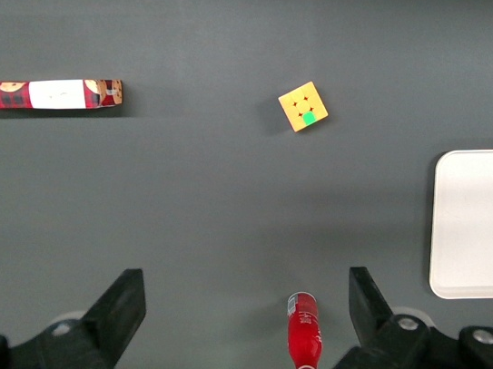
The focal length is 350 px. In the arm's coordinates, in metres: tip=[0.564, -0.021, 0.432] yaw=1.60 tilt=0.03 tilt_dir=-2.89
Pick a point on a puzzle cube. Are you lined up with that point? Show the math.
Puzzle cube: at (304, 108)
Where the gripper would land: (262, 153)
Gap right in the picture ~ 0.065 m
Gap up in the picture ~ 0.073 m
Picture right, in the arm's axes = (cos(yaw), sin(yaw)) = (cos(1.60), sin(1.60)) = (-0.029, 1.000)
Picture up, in the arm's axes = (-sin(yaw), cos(yaw)) = (-1.000, -0.029)
Move = gap right * picture right + gap up * picture up = 0.065 * (-0.029, 1.000) + 0.073 * (-1.000, -0.029) = (-0.075, 0.063) m
New position = tip + move = (0.564, -0.021) + (-0.075, 0.063) = (0.489, 0.042) m
Distance to move = sqrt((-0.075)**2 + 0.063**2) = 0.098 m
Lined up (within 0.02 m)? 0.098 >= 0.02, so no
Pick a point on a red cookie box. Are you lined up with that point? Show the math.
Red cookie box: at (73, 92)
Where the gripper would land: (262, 153)
Gap right in the picture ~ -0.258 m
Gap up in the picture ~ 0.099 m
Picture right, in the arm's axes = (cos(yaw), sin(yaw)) = (cos(1.60), sin(1.60)) = (-0.029, 1.000)
Picture up, in the arm's axes = (-sin(yaw), cos(yaw)) = (-1.000, -0.029)
Move = gap right * picture right + gap up * picture up = -0.258 * (-0.029, 1.000) + 0.099 * (-1.000, -0.029) = (-0.092, -0.261) m
New position = tip + move = (0.564, -0.021) + (-0.092, -0.261) = (0.472, -0.282) m
Distance to move = sqrt((-0.092)**2 + (-0.261)**2) = 0.277 m
Lined up (within 0.02 m)? 0.277 >= 0.02, so no
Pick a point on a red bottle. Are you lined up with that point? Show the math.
Red bottle: at (304, 336)
Where the gripper would land: (262, 153)
Gap right in the picture ~ 0.059 m
Gap up in the picture ~ -0.258 m
Picture right, in the arm's axes = (cos(yaw), sin(yaw)) = (cos(1.60), sin(1.60)) = (-0.029, 1.000)
Picture up, in the arm's axes = (-sin(yaw), cos(yaw)) = (-1.000, -0.029)
Move = gap right * picture right + gap up * picture up = 0.059 * (-0.029, 1.000) + (-0.258) * (-1.000, -0.029) = (0.256, 0.066) m
New position = tip + move = (0.564, -0.021) + (0.256, 0.066) = (0.820, 0.045) m
Distance to move = sqrt(0.256**2 + 0.066**2) = 0.264 m
Lined up (within 0.02 m)? 0.264 >= 0.02, so no
